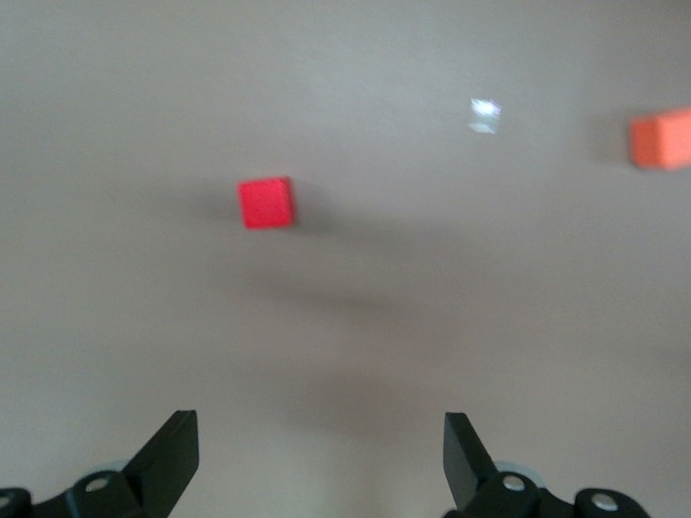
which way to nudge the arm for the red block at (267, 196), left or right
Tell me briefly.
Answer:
Easy: left.
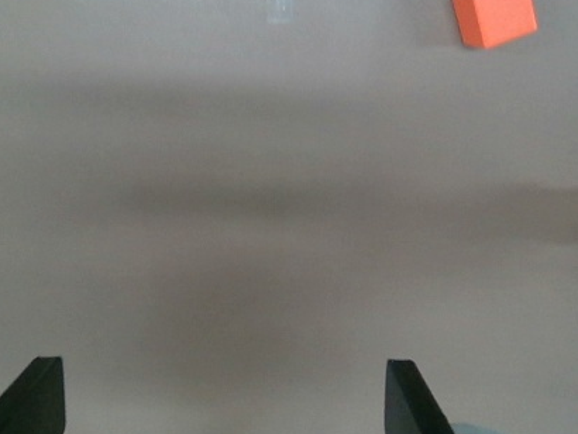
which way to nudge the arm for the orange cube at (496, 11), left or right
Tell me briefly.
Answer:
Easy: right.
